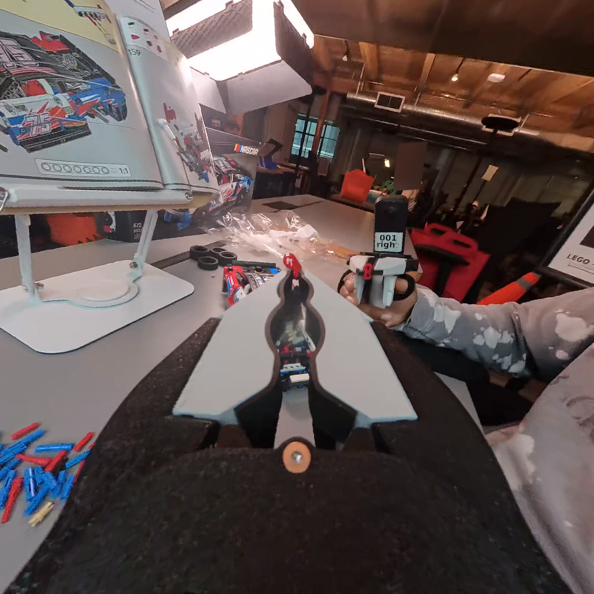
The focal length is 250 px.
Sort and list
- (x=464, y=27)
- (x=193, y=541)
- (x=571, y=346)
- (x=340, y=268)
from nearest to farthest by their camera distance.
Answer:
1. (x=193, y=541)
2. (x=571, y=346)
3. (x=340, y=268)
4. (x=464, y=27)

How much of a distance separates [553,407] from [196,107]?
0.63 m

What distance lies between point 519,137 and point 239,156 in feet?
21.57

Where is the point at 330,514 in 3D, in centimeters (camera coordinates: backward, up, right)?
(-4.4, -3.8, 0.6)

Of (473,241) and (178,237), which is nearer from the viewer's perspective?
(178,237)

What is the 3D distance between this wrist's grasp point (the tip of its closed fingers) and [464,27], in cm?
474.6

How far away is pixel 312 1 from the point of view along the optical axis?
3.29 metres

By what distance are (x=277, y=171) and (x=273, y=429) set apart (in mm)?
4226

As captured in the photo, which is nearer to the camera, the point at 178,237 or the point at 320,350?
the point at 320,350

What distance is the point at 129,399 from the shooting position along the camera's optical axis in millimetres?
67

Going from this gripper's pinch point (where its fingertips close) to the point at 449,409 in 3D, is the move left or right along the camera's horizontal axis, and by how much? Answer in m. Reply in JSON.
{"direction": "right", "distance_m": 0.040}

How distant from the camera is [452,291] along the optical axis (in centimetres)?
118.7

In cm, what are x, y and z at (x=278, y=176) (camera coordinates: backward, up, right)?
(-419.0, 202.1, -31.5)

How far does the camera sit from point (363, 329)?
3.60 inches

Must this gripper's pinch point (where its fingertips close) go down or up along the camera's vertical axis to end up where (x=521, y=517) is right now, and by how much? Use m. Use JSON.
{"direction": "down", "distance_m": 0.056}

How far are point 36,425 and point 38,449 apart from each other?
2.6 centimetres

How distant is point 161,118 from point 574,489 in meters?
0.60

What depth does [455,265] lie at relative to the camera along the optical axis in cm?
115.4

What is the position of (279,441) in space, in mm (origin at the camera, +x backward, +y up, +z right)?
(-251, -146, -18)

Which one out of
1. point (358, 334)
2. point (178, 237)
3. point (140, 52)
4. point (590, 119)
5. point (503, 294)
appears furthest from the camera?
point (590, 119)

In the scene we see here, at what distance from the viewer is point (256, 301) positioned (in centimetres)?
10.6

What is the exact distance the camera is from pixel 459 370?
1.320ft

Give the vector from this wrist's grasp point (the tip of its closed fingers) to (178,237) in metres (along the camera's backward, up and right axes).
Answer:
(-0.503, 0.143, -0.312)

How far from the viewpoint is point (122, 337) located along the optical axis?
12.60 inches

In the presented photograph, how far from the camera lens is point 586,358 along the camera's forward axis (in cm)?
28.7

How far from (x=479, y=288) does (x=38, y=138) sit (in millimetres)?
1443

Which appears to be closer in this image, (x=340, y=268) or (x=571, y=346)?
(x=571, y=346)
